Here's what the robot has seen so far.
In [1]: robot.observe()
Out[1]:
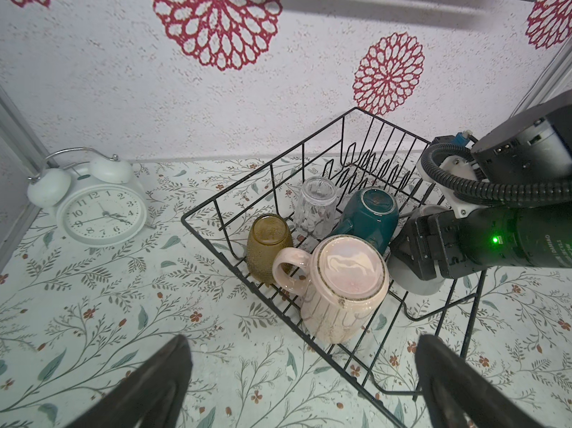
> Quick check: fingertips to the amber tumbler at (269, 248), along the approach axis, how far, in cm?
18.2 cm.
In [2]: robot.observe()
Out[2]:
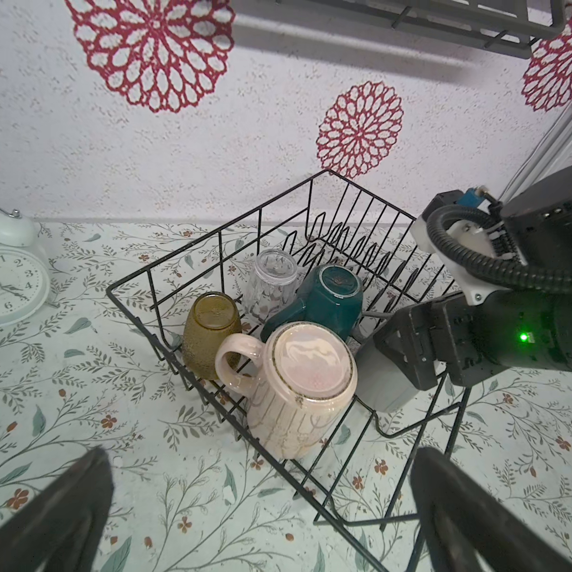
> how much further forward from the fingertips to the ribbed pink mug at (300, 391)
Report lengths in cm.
12.8 cm.
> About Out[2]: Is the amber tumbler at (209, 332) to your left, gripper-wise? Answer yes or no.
Yes.
